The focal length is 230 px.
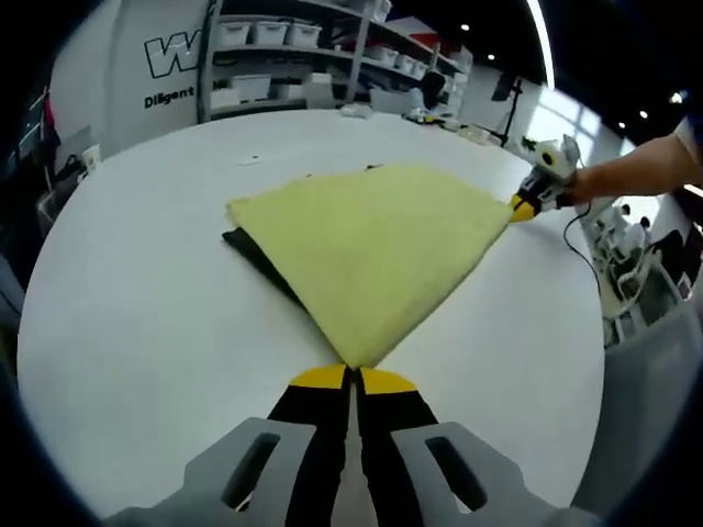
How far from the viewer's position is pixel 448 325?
15.9 centimetres

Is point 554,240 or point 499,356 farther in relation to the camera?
point 554,240

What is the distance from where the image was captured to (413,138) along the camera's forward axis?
66.4 cm

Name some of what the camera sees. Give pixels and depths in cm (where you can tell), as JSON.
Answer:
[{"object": "bench", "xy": [143, 296]}, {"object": "dark template", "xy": [255, 256], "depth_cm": 17.7}, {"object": "garment", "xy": [368, 247], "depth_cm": 20.0}]

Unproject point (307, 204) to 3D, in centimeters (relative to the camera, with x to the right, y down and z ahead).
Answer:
(-5.1, -6.0, 23.4)

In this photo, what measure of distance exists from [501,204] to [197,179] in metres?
0.495

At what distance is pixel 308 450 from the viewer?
0.155ft

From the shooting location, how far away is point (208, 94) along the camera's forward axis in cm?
118.0

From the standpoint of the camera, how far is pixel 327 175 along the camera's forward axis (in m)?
0.319

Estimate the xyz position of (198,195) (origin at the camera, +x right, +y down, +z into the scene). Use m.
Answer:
(-0.200, -0.084, 0.238)

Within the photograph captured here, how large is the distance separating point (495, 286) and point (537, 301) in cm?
6.2

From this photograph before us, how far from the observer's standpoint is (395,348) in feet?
0.460

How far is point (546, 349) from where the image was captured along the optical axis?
148 millimetres

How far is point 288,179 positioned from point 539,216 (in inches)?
20.32

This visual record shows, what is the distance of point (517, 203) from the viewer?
31.8 cm

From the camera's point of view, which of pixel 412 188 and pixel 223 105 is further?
pixel 223 105

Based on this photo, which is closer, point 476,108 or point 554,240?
point 554,240

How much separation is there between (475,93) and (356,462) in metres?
5.877
